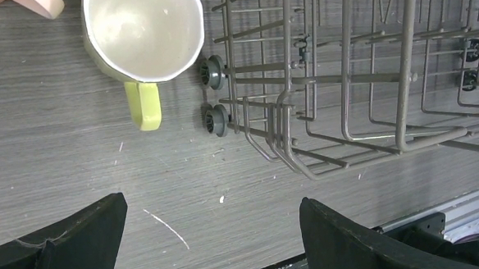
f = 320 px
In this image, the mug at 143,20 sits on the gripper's left.
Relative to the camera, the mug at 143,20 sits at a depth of 297 mm.
